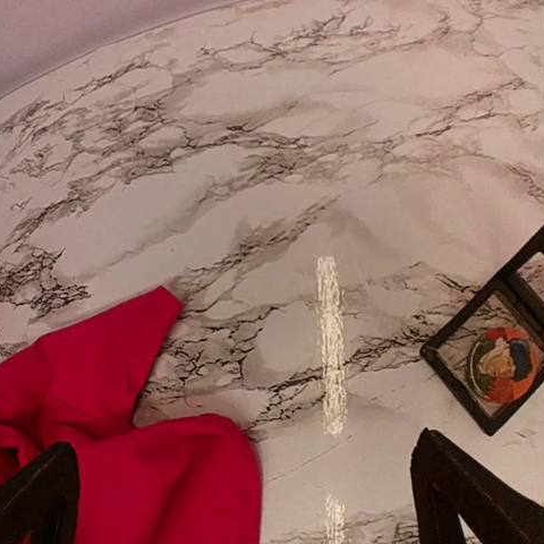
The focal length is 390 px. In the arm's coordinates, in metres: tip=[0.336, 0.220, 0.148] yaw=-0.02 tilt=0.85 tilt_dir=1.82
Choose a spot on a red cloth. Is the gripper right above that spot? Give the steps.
Red cloth: at (178, 481)
Going straight down, the gripper lands at: (309, 432)
Error right in the picture ≈ -0.072 m
Error up in the picture ≈ -0.028 m
Picture right, in the arm's axes = (cos(yaw), sin(yaw)) = (cos(-0.02), sin(-0.02)) = (1.000, -0.020)
Picture up, in the arm's axes = (-sin(yaw), cos(yaw)) = (0.020, 1.000)
Move = error right × picture right + error up × picture up = -0.072 × (1.000, -0.020) + (-0.028) × (0.020, 1.000) = (-0.073, -0.027) m
Goal = tip + move = (0.336, 0.220) + (-0.073, -0.027) = (0.263, 0.193) m
Length of the move = √((-0.073)² + (-0.027)²) = 0.078 m
Lined up (within 0.02 m)? 0.078 ≥ 0.02, so no
